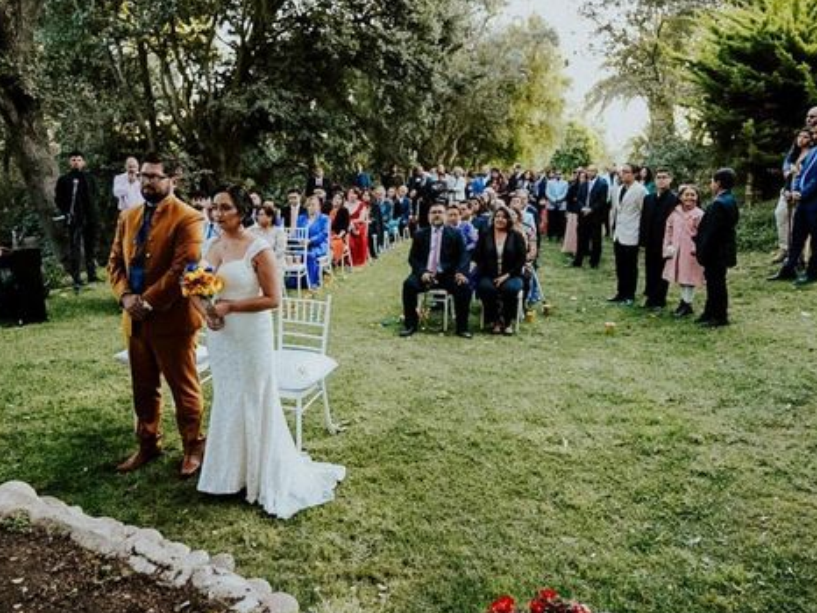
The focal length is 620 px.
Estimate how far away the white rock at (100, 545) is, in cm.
310.7
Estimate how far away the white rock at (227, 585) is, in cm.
274.0
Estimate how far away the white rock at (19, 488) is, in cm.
370.3
